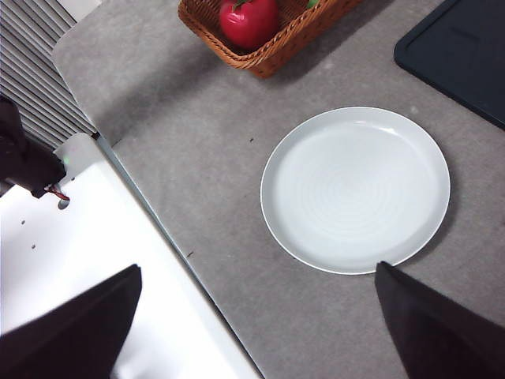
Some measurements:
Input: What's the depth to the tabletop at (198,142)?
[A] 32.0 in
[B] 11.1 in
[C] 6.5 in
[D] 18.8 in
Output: D
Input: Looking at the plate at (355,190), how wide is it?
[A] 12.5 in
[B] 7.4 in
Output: B
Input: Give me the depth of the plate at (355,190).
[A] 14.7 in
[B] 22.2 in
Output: A
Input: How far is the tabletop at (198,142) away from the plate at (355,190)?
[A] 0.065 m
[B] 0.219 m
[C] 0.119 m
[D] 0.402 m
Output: B
